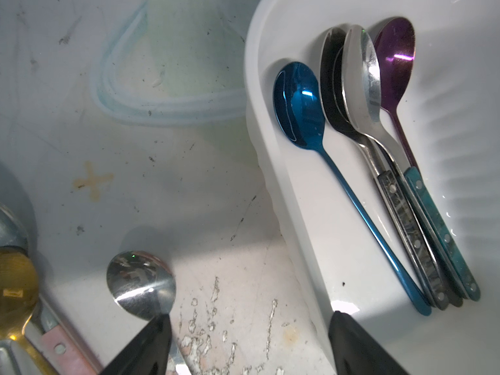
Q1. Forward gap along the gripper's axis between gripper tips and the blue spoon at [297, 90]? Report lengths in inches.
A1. 3.4 in.

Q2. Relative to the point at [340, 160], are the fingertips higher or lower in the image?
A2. Lower.

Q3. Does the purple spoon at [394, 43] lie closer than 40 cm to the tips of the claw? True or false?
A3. True.

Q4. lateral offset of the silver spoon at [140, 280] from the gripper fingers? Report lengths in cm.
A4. Left: 6.3 cm.

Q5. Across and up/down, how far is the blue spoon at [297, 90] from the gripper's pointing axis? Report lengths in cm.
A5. Right: 2.8 cm, up: 7.7 cm.

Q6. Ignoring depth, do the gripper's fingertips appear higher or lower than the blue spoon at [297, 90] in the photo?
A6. Lower.

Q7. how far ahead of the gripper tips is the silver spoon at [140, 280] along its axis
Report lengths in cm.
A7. 2.6 cm.

